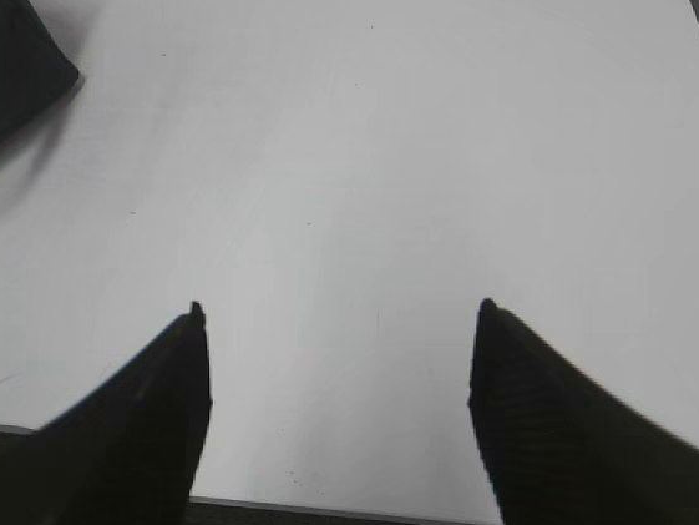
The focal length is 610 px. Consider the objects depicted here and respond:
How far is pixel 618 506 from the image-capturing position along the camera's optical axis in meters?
0.066

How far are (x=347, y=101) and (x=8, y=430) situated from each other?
303mm

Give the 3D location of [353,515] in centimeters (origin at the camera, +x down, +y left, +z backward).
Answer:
(12.7, -0.2, -31.8)

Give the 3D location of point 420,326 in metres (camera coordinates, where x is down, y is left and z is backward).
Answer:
(0.037, -0.042, -0.364)

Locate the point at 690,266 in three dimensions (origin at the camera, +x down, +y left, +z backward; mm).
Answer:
(2, -218, -395)

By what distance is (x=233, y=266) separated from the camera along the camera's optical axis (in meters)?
0.380

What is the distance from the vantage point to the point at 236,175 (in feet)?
1.367

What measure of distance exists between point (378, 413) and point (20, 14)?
1.067 feet

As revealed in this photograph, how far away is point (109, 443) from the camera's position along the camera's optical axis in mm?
77

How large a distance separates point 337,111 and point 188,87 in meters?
0.114

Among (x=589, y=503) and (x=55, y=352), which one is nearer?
(x=589, y=503)

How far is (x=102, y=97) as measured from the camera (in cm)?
44.8

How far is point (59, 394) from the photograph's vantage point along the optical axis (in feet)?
1.095

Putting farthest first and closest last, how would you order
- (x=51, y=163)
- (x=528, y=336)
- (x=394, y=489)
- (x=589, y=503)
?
(x=51, y=163), (x=394, y=489), (x=528, y=336), (x=589, y=503)

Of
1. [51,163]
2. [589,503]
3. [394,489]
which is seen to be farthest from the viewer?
[51,163]

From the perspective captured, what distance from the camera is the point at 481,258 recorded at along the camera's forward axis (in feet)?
1.280

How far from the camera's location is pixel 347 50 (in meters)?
0.489

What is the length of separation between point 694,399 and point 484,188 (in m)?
0.176

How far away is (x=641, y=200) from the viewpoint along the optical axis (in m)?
0.421

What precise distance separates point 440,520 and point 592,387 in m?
0.247

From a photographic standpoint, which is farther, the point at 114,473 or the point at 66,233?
the point at 66,233

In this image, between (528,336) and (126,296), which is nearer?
(528,336)

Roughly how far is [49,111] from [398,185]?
0.257 m
